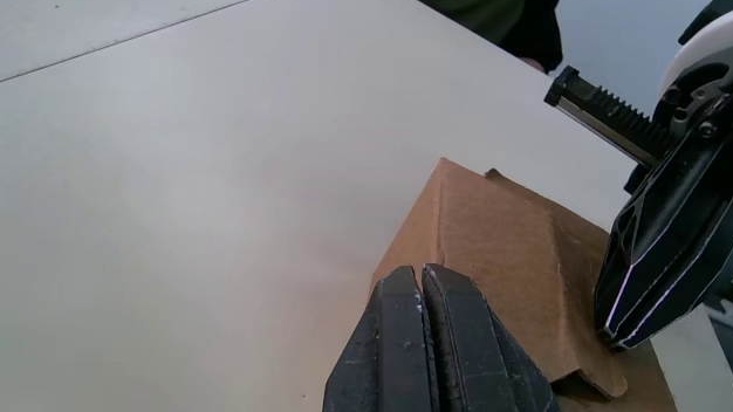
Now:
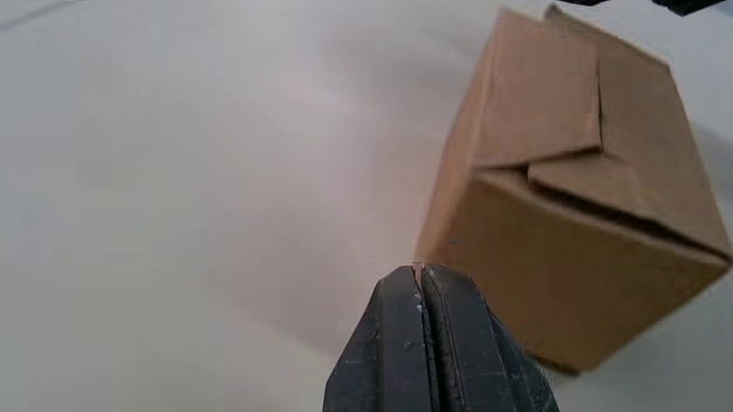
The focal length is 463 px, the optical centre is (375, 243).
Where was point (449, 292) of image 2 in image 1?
on the gripper
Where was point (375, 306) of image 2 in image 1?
on the gripper
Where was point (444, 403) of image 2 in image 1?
on the gripper
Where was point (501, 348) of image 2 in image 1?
on the gripper
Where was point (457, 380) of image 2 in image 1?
on the gripper
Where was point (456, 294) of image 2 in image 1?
on the gripper
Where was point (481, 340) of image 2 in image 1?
on the gripper
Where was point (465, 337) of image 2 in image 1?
on the gripper
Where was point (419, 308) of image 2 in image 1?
on the gripper
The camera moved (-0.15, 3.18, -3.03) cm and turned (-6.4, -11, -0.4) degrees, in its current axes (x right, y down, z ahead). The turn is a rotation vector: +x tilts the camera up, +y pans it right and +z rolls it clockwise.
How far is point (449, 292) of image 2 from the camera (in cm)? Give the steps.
In image 1: it moves with the camera, so can't triangulate
Depth ≈ 7.7 cm
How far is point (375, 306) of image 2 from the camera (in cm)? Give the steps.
In image 1: it moves with the camera, so can't triangulate
Depth ≈ 7.9 cm
